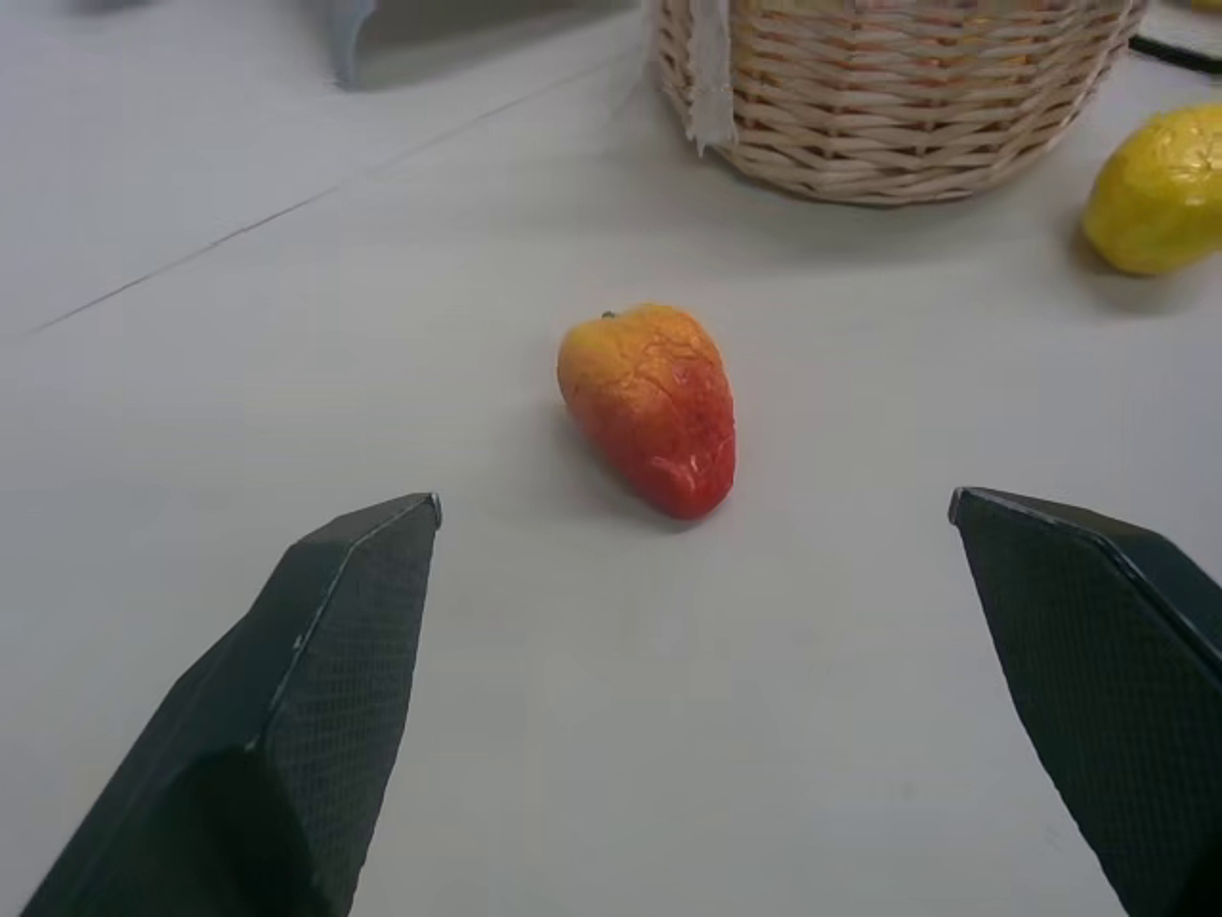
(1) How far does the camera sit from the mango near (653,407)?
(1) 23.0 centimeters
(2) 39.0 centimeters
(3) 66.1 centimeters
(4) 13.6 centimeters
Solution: (1) 23.0 centimeters
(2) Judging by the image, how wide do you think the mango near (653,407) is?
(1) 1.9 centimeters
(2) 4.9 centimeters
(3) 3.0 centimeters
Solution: (2) 4.9 centimeters
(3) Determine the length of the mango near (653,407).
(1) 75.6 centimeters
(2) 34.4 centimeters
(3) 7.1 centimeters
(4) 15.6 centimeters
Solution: (3) 7.1 centimeters
